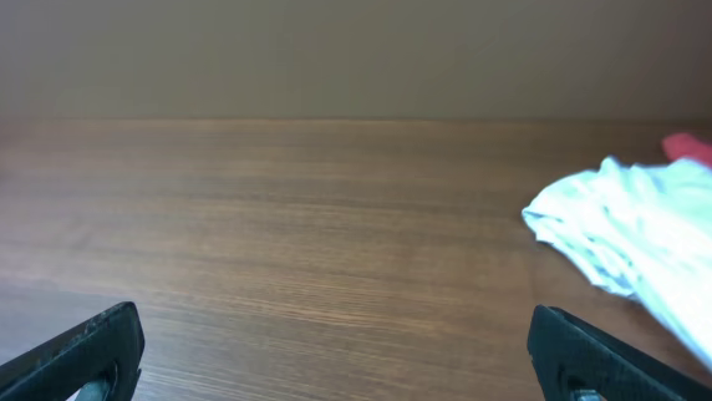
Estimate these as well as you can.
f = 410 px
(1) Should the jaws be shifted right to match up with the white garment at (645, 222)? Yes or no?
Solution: Yes
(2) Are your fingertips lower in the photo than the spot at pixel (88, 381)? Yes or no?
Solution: No
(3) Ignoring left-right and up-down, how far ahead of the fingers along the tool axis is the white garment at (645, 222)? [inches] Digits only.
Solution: 9.5
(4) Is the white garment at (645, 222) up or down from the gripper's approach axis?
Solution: down
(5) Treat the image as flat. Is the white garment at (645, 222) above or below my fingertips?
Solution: Above
